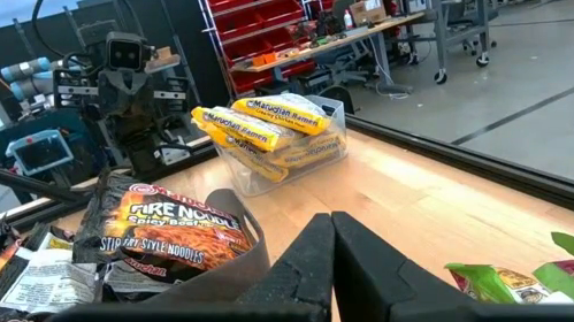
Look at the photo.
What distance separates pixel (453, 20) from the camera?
431.9 centimetres

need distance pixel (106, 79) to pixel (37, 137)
230.6 centimetres

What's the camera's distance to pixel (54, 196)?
66.0 centimetres

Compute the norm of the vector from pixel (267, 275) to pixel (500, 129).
274.1 centimetres

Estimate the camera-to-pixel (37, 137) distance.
238.1 centimetres

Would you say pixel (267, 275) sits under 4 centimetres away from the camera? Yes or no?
No

